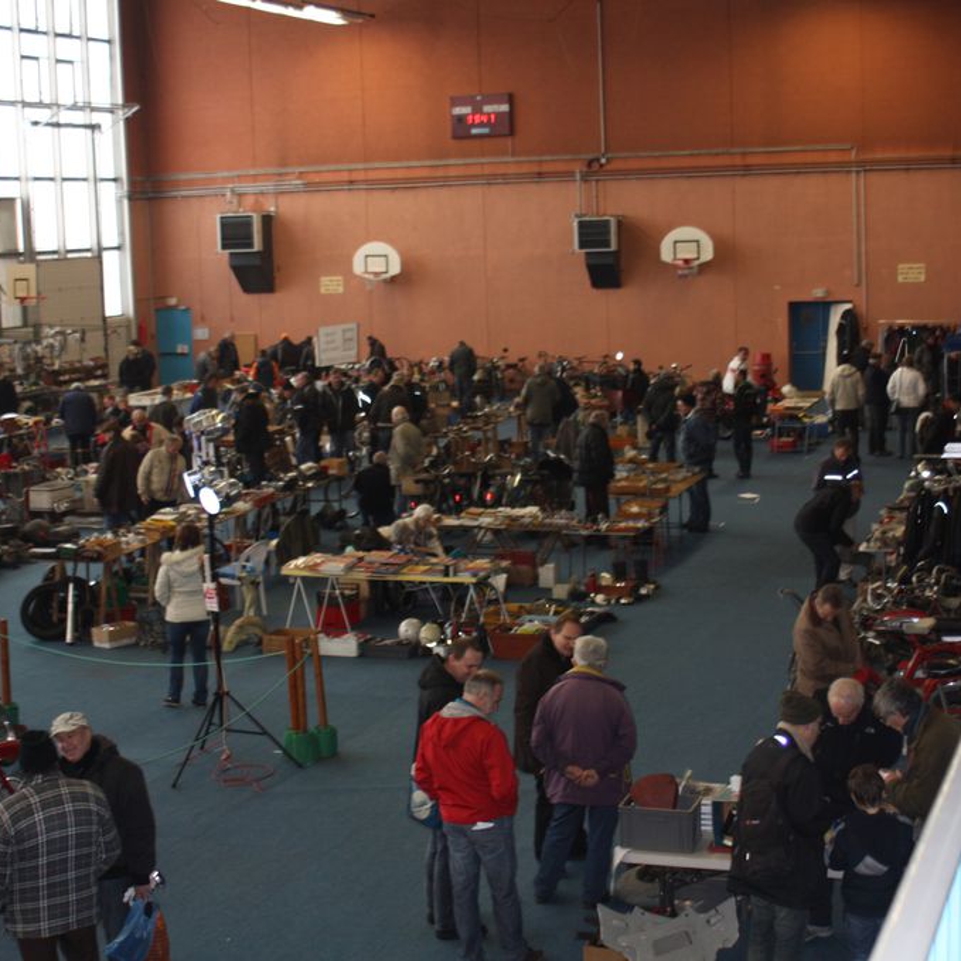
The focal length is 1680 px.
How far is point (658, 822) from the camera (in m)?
6.88
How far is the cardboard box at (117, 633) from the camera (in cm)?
1275.0
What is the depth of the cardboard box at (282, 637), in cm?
1196.9
